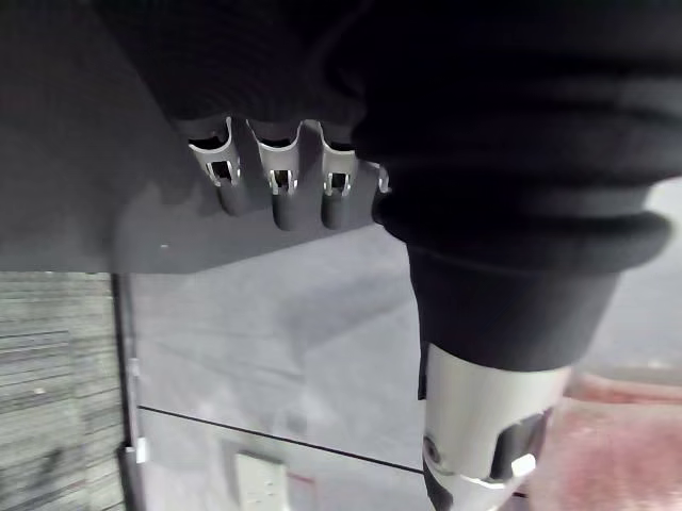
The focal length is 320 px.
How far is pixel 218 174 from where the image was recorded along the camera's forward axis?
14.7cm

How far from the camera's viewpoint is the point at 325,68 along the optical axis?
0.061 m

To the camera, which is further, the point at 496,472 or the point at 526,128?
the point at 496,472

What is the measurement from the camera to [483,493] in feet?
0.295

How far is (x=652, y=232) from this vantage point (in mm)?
54

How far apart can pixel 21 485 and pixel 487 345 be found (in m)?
0.742

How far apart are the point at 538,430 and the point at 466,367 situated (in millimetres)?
30

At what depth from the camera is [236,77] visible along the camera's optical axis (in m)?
0.067

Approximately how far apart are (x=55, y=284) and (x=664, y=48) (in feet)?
2.421

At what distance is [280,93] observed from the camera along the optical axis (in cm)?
7.1

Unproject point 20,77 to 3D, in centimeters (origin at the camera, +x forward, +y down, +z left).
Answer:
(8.7, -5.2, 9.0)

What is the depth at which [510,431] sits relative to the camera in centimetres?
7.3

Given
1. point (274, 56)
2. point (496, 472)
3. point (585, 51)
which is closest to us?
point (585, 51)

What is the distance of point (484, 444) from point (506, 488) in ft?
0.072

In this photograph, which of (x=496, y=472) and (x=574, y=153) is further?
(x=496, y=472)

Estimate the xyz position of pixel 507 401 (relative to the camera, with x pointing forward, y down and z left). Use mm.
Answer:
(66, 28, -32)

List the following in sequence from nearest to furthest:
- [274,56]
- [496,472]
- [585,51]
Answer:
[585,51] → [274,56] → [496,472]

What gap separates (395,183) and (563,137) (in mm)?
31

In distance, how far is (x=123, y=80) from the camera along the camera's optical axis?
0.098 m

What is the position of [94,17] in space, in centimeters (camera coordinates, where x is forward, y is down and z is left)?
(7.4, -5.8, 5.9)

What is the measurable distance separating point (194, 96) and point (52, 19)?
0.040 metres

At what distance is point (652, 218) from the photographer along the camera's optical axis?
0.177 feet

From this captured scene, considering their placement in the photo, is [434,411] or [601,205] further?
[434,411]
